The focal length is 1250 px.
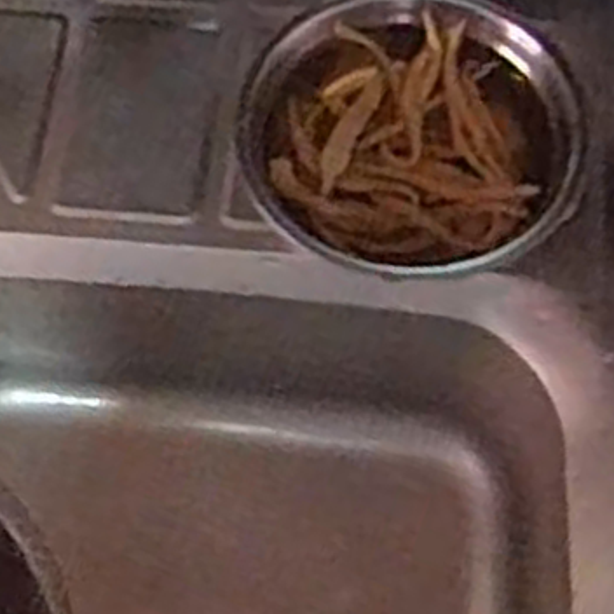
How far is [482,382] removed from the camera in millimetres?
781

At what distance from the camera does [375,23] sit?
72.0cm

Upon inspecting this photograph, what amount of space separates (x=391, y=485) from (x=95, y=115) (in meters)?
0.307

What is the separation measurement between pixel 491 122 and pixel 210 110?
165 mm

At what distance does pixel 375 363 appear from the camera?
80.2cm

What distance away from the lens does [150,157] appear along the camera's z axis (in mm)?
730

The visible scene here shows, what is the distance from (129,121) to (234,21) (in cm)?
9.7

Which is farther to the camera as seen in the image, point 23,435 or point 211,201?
point 23,435

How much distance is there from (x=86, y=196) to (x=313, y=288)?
142 millimetres

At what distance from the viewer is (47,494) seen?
32.30 inches

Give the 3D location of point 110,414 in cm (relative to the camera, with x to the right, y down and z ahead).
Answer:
(-12.9, 7.0, 82.2)

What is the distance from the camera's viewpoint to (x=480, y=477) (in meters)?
0.783

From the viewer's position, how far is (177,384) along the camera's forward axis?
32.29 inches

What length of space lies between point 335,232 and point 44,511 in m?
0.289

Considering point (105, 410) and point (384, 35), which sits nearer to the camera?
point (384, 35)

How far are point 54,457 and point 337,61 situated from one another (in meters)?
0.318

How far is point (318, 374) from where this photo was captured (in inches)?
31.93

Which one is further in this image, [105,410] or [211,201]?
[105,410]

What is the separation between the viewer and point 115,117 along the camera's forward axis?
743 millimetres

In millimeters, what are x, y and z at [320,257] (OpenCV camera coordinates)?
(7, -28, 694)

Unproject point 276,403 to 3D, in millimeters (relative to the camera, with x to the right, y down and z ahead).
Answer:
(-20, 62, 818)
